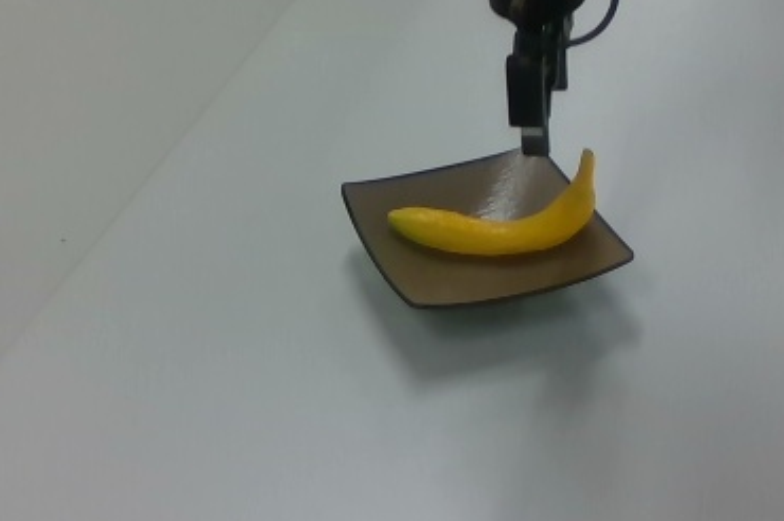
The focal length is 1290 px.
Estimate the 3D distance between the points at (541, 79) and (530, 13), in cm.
4.9
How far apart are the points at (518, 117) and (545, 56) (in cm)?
5.1
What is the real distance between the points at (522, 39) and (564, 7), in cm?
3.9
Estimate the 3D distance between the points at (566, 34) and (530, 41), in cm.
6.7
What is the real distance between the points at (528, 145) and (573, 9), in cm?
11.4
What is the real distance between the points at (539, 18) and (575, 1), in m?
0.03
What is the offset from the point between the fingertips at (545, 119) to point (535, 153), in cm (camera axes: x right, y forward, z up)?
-1.7, -4.2, -3.2
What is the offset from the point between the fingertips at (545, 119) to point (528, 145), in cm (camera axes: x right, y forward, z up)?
-2.3, -4.7, -2.5
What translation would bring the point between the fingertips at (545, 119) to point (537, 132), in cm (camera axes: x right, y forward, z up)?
-1.8, -5.8, -1.6
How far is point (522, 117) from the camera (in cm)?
98.8
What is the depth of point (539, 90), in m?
0.97
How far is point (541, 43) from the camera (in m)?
0.98
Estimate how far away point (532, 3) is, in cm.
95.7
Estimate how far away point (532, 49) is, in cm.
97.2
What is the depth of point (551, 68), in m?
1.00
